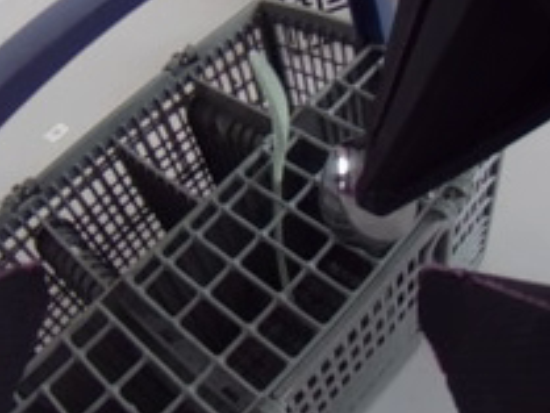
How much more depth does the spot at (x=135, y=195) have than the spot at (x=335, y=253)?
7.3 centimeters
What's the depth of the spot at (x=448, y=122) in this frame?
14.0 centimeters
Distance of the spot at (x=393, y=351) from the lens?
25.6 centimeters
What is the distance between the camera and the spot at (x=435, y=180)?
15.1 centimeters
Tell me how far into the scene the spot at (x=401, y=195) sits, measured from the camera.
15.3 centimeters
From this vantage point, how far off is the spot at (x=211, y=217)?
22.3 centimeters
